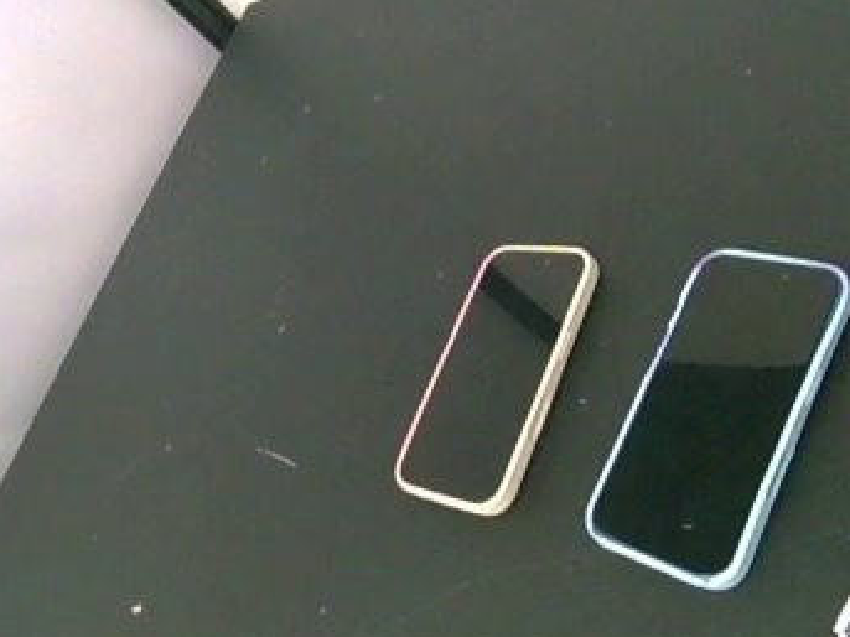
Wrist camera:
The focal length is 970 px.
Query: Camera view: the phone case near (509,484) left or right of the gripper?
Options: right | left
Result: right
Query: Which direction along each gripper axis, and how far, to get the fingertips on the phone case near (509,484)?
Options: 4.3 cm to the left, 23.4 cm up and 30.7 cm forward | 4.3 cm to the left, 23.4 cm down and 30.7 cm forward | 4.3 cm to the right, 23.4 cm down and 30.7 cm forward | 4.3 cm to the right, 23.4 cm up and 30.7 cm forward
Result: 4.3 cm to the right, 23.4 cm down and 30.7 cm forward
